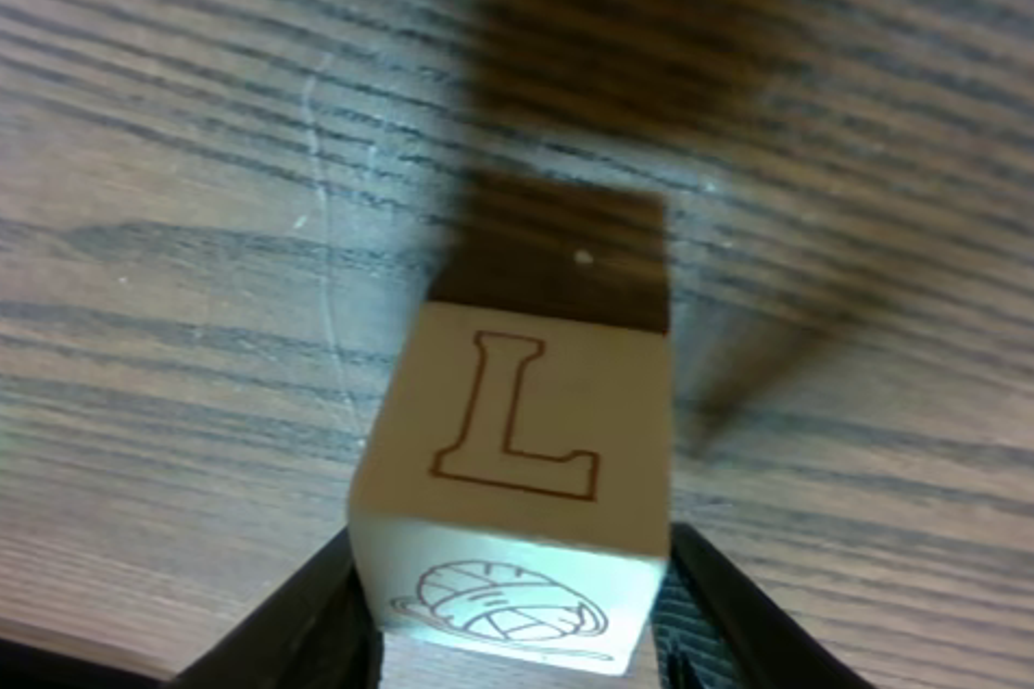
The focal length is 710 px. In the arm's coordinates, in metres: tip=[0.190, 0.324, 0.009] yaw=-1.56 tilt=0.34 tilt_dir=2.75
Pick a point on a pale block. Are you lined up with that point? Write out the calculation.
Pale block: at (511, 479)
Going straight down, the gripper lands at: (515, 559)
Error right in the picture ≈ 0.000 m
Error up in the picture ≈ 0.027 m
Picture right, in the arm's axes = (cos(yaw), sin(yaw)) = (cos(-1.56), sin(-1.56)) = (0.011, -1.000)
Picture up, in the arm's axes = (-sin(yaw), cos(yaw)) = (1.000, 0.011)
Move = error right × picture right + error up × picture up = 0.000 × (0.011, -1.000) + 0.027 × (1.000, 0.011) = (0.027, 0.000) m
Target = tip + move = (0.190, 0.324) + (0.027, 0.000) = (0.217, 0.324) m
Distance to move = √(0.027² + 0.000²) = 0.027 m
Lined up (within 0.02 m)? 0.027 ≥ 0.02, so no
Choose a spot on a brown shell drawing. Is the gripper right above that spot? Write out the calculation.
Brown shell drawing: at (487, 600)
Going straight down, the gripper lands at: (515, 559)
Error right in the picture ≈ -0.001 m
Error up in the picture ≈ 0.014 m, after correcting for the viewing angle (in raw pixels, the point is below the landing spot)
Picture right, in the arm's axes = (cos(yaw), sin(yaw)) = (cos(-1.56), sin(-1.56)) = (0.011, -1.000)
Picture up, in the arm's axes = (-sin(yaw), cos(yaw)) = (1.000, 0.011)
Move = error right × picture right + error up × picture up = -0.001 × (0.011, -1.000) + 0.014 × (1.000, 0.011) = (0.014, 0.001) m
Target = tip + move = (0.190, 0.324) + (0.014, 0.001) = (0.204, 0.325) m
Distance to move = √(0.014² + 0.001²) = 0.014 m
Lined up (within 0.02 m)? 0.014 < 0.02, so yes
